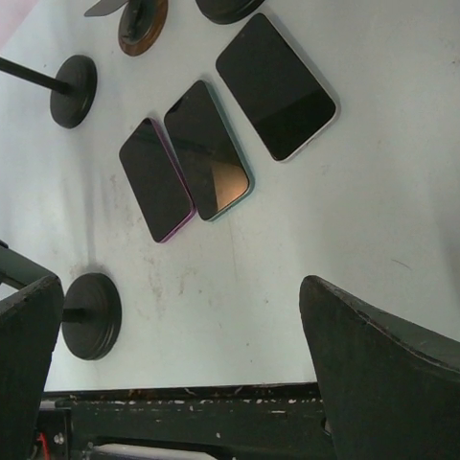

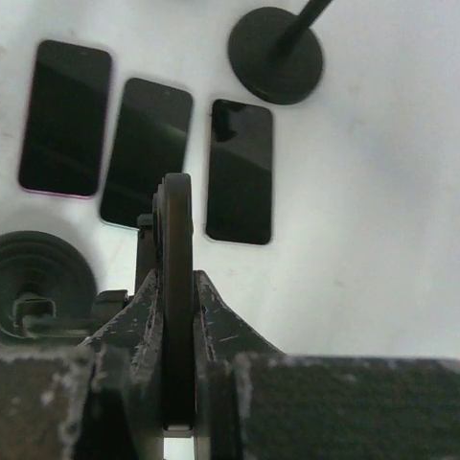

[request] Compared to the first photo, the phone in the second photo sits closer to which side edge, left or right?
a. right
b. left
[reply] b
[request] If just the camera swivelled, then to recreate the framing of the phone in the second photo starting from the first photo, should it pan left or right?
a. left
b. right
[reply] b
